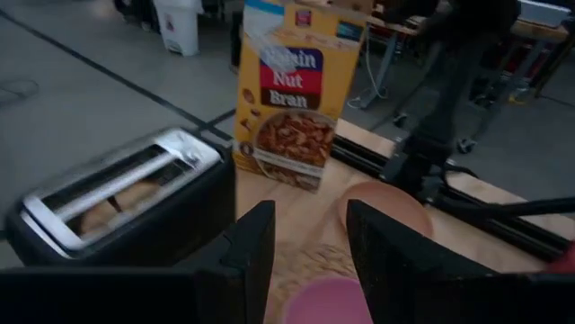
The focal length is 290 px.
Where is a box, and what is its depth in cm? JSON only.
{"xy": [302, 37], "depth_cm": 42.9}
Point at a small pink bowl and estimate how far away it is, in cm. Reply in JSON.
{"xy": [328, 302], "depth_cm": 38.2}
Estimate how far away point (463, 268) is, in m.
0.059
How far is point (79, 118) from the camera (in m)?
2.086
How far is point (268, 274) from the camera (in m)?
0.088
